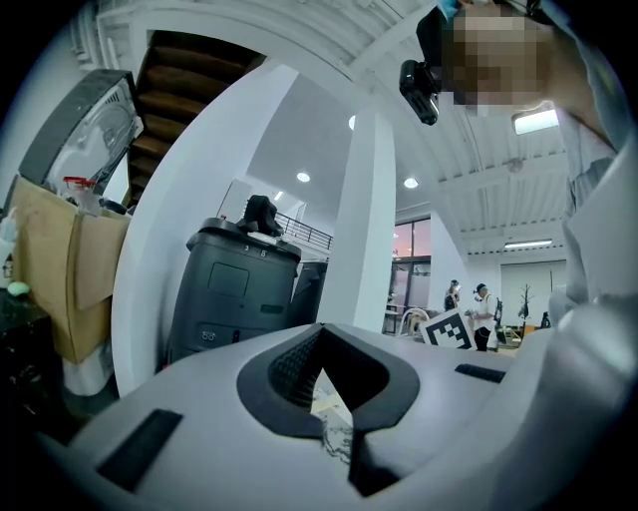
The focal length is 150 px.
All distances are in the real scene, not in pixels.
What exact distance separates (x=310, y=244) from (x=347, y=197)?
5830mm

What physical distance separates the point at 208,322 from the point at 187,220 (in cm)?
62.2

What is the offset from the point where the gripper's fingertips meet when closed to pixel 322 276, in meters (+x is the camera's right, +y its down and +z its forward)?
(0.006, 0.114, 0.901)

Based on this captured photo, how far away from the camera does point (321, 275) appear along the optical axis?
1.018 metres

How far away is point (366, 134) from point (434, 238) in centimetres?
543.1

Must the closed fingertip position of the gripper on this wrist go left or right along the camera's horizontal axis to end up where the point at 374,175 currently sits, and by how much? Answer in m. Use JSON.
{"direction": "right", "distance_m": 0.259}

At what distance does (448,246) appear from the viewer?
13.717 feet

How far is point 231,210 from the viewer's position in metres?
1.663

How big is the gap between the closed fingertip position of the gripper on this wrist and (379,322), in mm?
611

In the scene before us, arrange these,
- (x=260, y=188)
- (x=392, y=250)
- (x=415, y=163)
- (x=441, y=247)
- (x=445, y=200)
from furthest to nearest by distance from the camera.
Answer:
(x=260, y=188)
(x=441, y=247)
(x=445, y=200)
(x=415, y=163)
(x=392, y=250)

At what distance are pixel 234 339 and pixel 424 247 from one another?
6.436 metres

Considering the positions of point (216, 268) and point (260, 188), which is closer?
point (216, 268)

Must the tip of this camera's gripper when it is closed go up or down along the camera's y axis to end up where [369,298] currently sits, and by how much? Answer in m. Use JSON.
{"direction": "down", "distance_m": 0.135}

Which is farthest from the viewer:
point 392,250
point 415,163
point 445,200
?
point 445,200

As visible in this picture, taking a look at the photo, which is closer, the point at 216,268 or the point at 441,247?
the point at 216,268

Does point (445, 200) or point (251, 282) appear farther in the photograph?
point (445, 200)

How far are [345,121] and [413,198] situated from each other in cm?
370.0

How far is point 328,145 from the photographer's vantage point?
13.411 feet

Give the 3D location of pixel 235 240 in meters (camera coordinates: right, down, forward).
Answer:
(-0.368, -0.054, 0.600)

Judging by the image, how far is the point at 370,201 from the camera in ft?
2.107

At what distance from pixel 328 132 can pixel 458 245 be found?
186.39 inches

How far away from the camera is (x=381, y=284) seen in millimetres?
622

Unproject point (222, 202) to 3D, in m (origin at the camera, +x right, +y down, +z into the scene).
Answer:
(-1.205, -0.622, 1.609)

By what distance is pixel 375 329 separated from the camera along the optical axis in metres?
0.587

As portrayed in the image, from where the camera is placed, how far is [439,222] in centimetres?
457.3

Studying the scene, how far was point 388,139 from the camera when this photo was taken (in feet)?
2.730

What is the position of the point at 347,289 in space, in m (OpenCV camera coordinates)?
(0.111, 0.156, 0.605)
